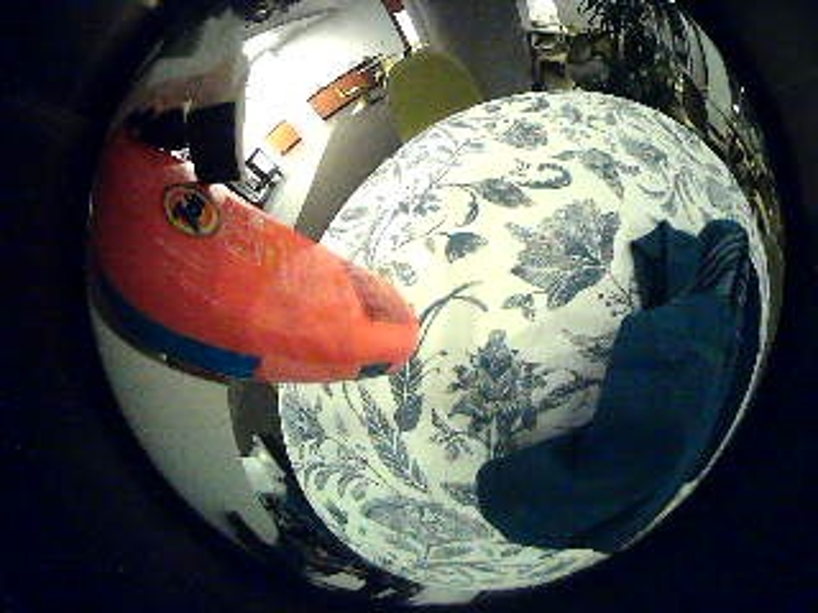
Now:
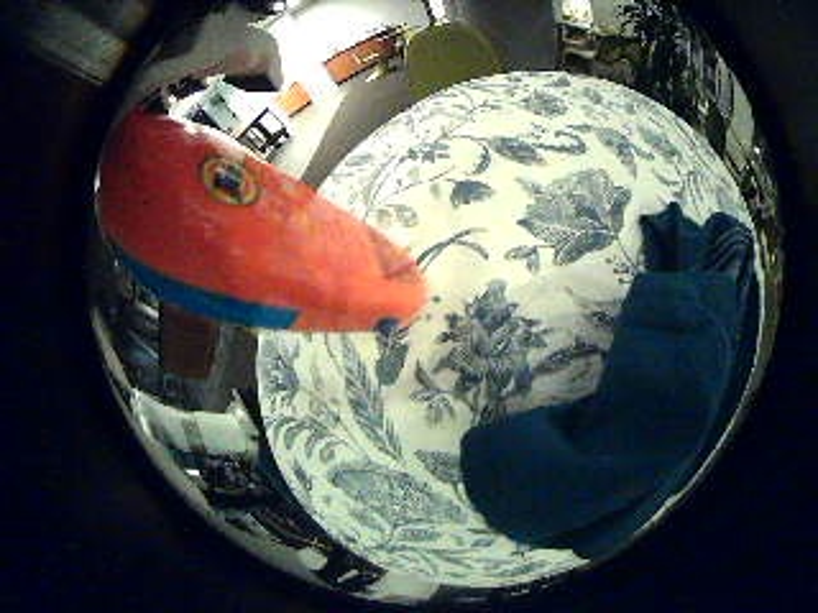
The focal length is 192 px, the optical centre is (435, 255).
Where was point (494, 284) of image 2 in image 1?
[495, 335]
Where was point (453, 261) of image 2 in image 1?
[455, 317]
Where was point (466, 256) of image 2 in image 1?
[466, 311]
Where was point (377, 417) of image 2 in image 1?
[401, 458]
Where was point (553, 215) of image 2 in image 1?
[544, 258]
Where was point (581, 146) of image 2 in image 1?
[566, 177]
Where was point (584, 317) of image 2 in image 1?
[580, 354]
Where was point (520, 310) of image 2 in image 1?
[520, 355]
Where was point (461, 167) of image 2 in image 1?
[452, 218]
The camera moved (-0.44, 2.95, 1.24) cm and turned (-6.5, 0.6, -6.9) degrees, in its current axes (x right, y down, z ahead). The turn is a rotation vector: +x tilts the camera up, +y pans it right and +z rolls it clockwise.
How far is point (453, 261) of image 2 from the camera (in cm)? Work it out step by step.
Same point in image 1: (455, 317)
Lens distortion: small
Corrected for the turn = (455, 317) rotated by (6.5, -0.6, 6.9) degrees = (446, 295)
Shift in y = 295 - 261 = 34 px
Pixels from centre = 295 - 255 = 40 px
Depth = (focal length * move down - pixels from centre * move ahead) / shift = (192 * 2.95 - 40 * 1.24) / 34 = (566.4 - 49.6) / 34 = 516.8 / 34 = 15.2 cm
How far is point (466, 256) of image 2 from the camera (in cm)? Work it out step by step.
Same point in image 1: (466, 311)
Lens distortion: small
Corrected for the turn = (466, 311) rotated by (6.5, -0.6, 6.9) degrees = (458, 291)
Shift in y = 291 - 256 = 35 px
Pixels from centre = 291 - 255 = 36 px
Depth = (focal length * move down - pixels from centre * move ahead) / shift = (192 * 2.95 - 36 * 1.24) / 35 = (566.4 - 44.64) / 35 = 521.76 / 35 = 14.9 cm
